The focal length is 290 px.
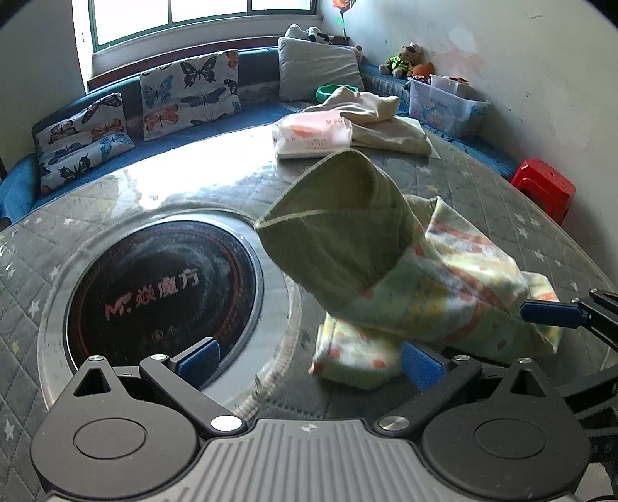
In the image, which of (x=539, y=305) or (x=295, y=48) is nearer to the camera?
(x=539, y=305)

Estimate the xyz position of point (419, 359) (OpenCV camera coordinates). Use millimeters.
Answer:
(48, 39, 117)

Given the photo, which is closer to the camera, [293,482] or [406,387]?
[293,482]

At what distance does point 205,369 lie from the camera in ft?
0.396

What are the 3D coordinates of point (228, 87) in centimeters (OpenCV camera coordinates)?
(-49.6, -110.0, 140.8)

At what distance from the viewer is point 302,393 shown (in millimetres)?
203

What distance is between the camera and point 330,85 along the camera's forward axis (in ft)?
5.079

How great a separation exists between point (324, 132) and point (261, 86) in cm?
155.8

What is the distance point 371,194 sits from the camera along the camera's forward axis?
19.7 centimetres

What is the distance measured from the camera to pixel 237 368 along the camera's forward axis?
0.218 m

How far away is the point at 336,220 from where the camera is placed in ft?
0.600

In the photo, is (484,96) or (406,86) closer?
(484,96)

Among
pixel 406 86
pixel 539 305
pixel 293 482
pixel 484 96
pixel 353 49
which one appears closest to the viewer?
pixel 293 482

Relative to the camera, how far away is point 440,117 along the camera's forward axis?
130.2cm

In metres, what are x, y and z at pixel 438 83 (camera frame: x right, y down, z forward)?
(0.692, -1.026, 1.216)

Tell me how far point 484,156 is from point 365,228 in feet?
4.597

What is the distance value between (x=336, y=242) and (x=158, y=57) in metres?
2.134

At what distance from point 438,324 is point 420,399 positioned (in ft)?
0.387

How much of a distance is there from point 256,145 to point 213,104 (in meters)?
1.290

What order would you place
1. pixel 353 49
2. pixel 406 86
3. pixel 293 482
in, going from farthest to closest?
1. pixel 353 49
2. pixel 406 86
3. pixel 293 482

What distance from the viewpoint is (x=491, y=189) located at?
0.416 metres

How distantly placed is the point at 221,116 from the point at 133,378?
5.661ft

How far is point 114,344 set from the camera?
220 mm
